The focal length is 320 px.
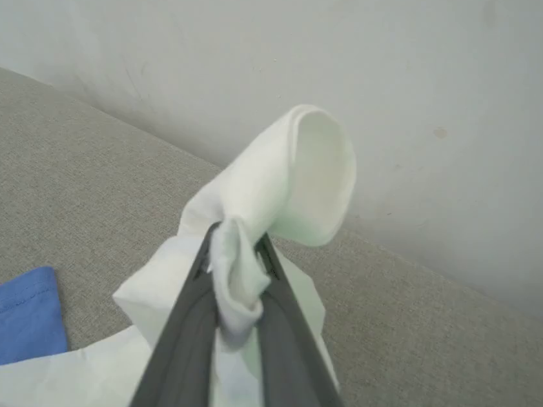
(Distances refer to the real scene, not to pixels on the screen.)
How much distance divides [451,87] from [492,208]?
0.389 feet

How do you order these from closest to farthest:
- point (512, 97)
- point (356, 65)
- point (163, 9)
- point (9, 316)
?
1. point (9, 316)
2. point (512, 97)
3. point (356, 65)
4. point (163, 9)

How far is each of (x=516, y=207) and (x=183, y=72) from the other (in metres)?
0.348

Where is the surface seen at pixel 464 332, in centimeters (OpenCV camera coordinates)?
(12.8, 8.6, 22.5)

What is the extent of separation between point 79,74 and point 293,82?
37.1cm

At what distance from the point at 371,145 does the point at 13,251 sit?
0.307m

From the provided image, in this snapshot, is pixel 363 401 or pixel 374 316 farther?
pixel 374 316

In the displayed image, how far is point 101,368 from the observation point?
16.7 centimetres

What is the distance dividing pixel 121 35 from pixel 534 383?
19.11 inches

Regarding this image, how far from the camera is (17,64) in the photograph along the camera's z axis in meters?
0.530

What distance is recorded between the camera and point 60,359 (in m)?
0.167

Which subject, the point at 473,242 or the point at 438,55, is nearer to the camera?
the point at 438,55

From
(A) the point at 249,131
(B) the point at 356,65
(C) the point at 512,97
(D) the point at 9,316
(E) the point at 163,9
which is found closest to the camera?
(D) the point at 9,316

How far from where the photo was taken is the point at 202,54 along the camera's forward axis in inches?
12.62

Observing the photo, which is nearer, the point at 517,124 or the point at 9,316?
the point at 9,316

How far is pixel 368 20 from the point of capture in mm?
230

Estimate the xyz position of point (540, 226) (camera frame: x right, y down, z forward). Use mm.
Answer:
(222, 19, 282)

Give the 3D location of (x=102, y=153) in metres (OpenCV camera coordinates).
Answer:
(-0.170, -0.050, 0.302)

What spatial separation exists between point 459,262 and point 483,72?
0.207 m

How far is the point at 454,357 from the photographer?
0.210m

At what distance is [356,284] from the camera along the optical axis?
24.0 cm

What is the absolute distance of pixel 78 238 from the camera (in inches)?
8.90

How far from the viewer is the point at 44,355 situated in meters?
0.167
